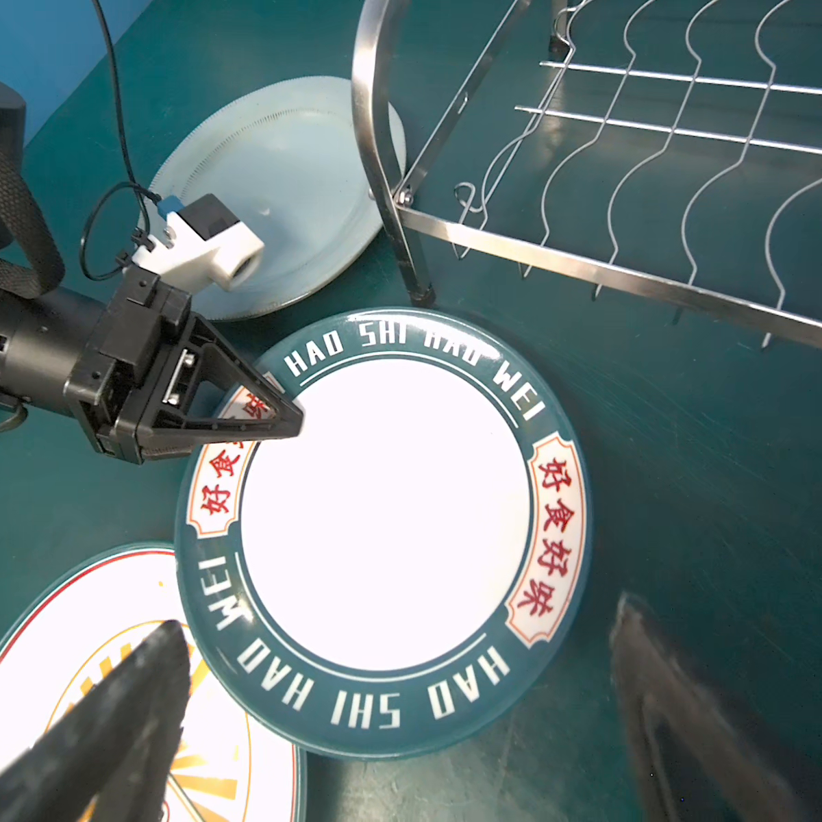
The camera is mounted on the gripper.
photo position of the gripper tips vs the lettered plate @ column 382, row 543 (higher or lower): lower
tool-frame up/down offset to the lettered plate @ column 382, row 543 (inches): 3 down
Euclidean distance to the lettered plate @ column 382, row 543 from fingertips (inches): 5
